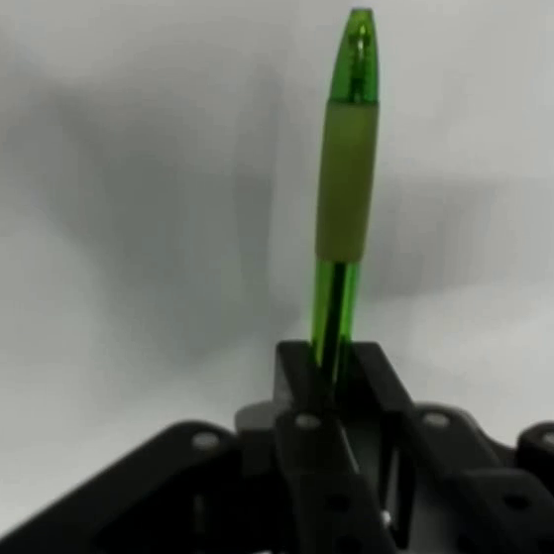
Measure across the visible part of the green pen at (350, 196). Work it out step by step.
Actual size: about 1.0 cm
Edge pixels: (318, 194), (370, 198)
Size in pixels = sqrt((370 - 318)^2 + (198 - 194)^2) = 52 px
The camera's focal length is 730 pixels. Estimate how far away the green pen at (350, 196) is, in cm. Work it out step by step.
Distance = focal length * actual size / size in pixels = 730 * 1.0 / 52 = 14.0 cm
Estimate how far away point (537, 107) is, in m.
0.199
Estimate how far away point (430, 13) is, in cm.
19.3
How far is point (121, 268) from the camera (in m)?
0.224
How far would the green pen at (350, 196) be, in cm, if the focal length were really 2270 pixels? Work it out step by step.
Distance = focal length * actual size / size in pixels = 2270 * 1.0 / 52 = 43.7 cm
